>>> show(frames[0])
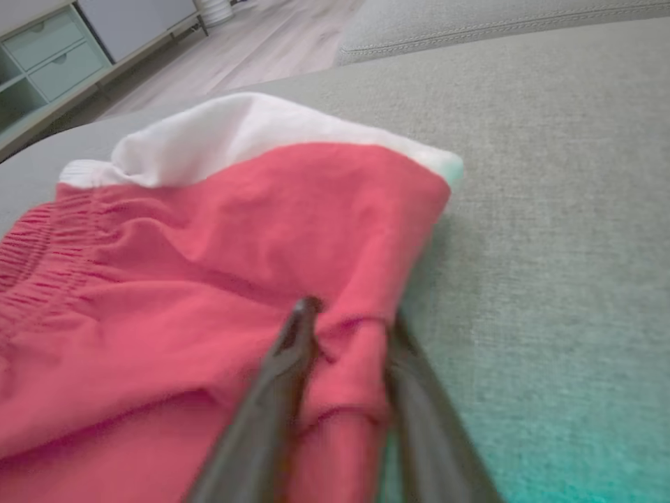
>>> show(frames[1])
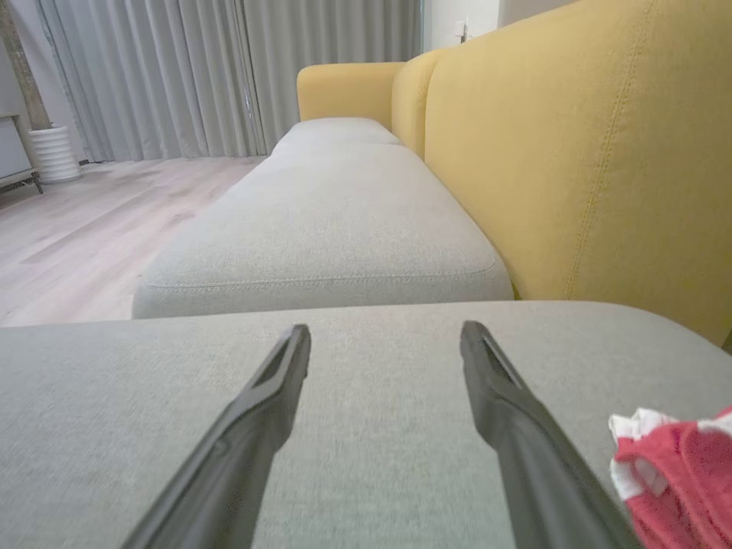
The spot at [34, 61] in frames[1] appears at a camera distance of 115.7 in.
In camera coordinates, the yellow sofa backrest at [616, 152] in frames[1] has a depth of 16.3 in.
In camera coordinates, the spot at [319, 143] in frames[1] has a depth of 55.5 in.
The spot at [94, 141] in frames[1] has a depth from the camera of 135.1 in.
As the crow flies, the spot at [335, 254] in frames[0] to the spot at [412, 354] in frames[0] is 1.3 in.
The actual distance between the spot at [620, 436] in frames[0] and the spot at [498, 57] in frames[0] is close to 8.3 in.
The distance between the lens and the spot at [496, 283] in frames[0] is 3.8 in.
